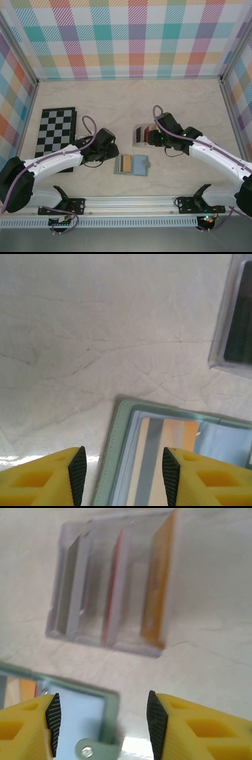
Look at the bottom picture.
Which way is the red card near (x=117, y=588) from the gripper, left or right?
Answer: The answer is right.
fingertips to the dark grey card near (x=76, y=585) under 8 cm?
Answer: no
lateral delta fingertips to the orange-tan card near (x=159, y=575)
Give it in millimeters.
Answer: Looks like 42 mm to the right.
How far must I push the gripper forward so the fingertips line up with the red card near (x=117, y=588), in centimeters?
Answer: 10.3 cm forward.
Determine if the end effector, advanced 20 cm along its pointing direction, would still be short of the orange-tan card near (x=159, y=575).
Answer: no
